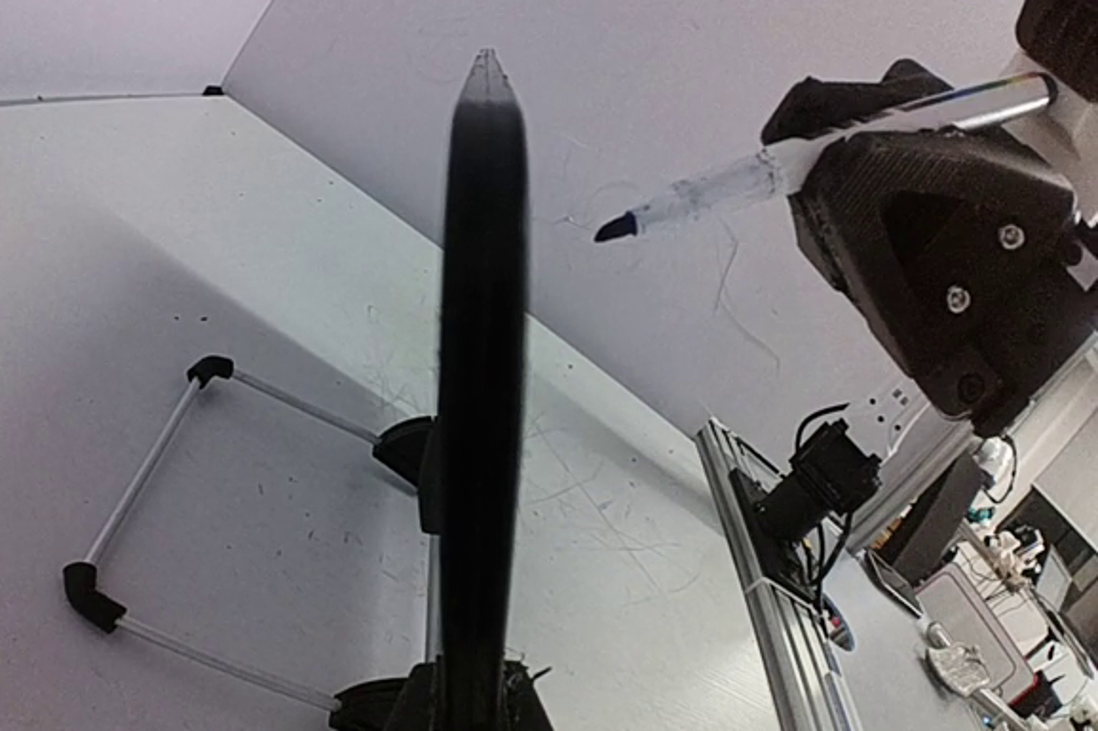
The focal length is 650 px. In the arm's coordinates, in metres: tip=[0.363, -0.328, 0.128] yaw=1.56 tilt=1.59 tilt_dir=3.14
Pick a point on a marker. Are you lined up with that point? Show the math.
Marker: pixel (776, 171)
Where the gripper would land if lowered vertically: below the picture
Offset right in the picture ~ 0.006 m
Offset up in the picture ~ 0.048 m
Picture right, in the arm's axes = (cos(yaw), sin(yaw)) = (cos(1.56), sin(1.56)) = (0.011, 1.000)
Picture up, in the arm's axes = (-sin(yaw), cos(yaw)) = (-1.000, 0.011)
Move = offset right * picture right + offset up * picture up = 0.006 * (0.011, 1.000) + 0.048 * (-1.000, 0.011) = (-0.048, 0.007) m
Goal = tip + move = (0.363, -0.328) + (-0.048, 0.007) = (0.315, -0.321) m
Distance to move = sqrt((-0.048)**2 + 0.007**2) = 0.049 m
Lined up (within 0.02 m)? 0.049 >= 0.02, so no
